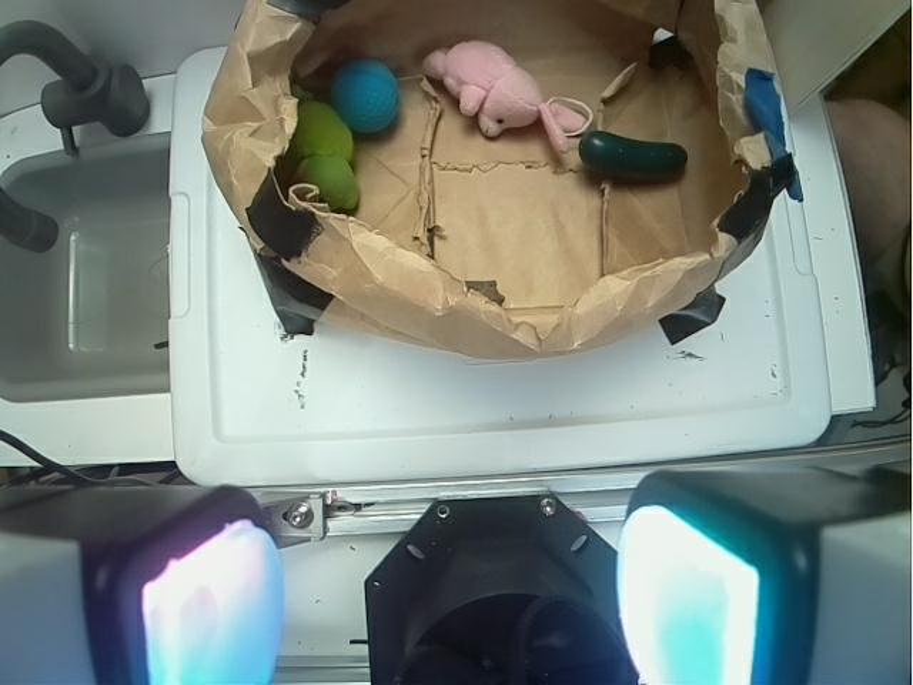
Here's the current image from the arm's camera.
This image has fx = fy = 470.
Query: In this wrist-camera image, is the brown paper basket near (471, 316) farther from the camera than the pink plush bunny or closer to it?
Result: closer
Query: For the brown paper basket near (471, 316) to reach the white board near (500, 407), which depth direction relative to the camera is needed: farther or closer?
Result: farther
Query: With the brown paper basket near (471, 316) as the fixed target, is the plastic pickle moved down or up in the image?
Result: down
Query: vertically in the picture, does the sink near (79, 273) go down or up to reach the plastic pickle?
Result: up
